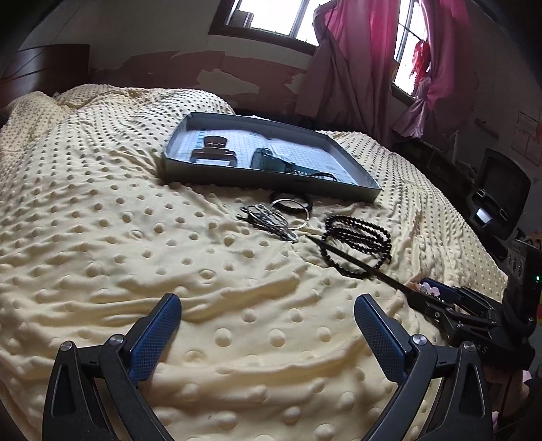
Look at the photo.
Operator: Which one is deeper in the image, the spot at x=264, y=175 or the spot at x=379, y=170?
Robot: the spot at x=379, y=170
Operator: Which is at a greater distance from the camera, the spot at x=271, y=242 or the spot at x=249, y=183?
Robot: the spot at x=249, y=183
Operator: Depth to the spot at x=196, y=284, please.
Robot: 123 mm
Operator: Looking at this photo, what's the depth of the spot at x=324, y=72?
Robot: 911 mm
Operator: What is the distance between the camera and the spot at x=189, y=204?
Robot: 197 mm
